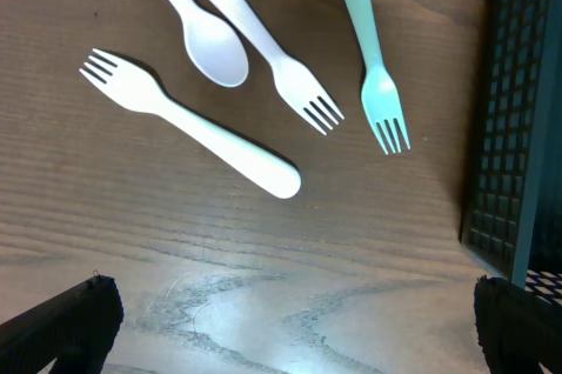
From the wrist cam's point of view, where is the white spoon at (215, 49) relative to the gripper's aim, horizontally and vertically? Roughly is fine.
0.05 meters left and 0.03 meters up, roughly.
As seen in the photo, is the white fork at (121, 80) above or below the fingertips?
In the photo, the white fork at (121, 80) is above the fingertips.
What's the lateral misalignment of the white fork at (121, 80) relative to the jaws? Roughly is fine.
0.11 meters left to line up with the white fork at (121, 80).
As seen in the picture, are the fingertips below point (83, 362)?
No.
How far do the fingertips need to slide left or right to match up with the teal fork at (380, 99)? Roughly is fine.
Maybe 0.06 meters right.
